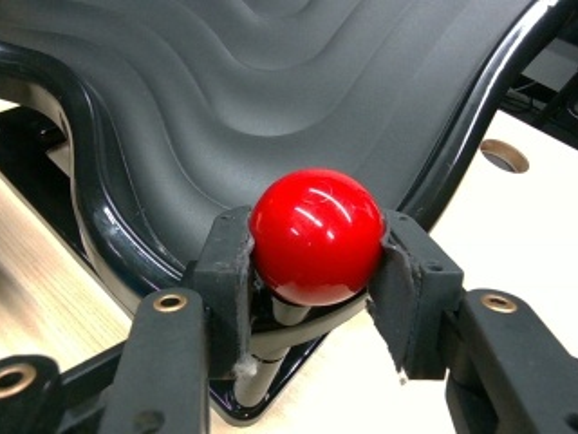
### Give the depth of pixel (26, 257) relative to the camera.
Somewhere near 21.8 centimetres.

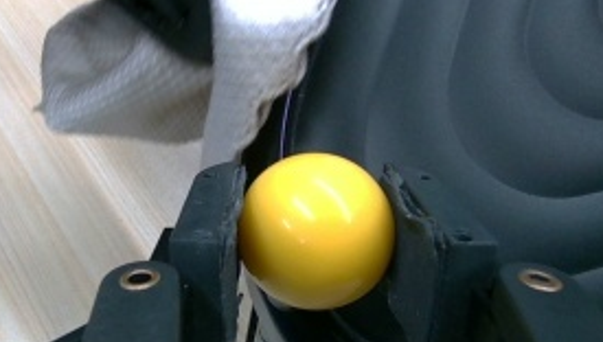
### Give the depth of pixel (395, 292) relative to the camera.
Somewhere near 9.2 centimetres.

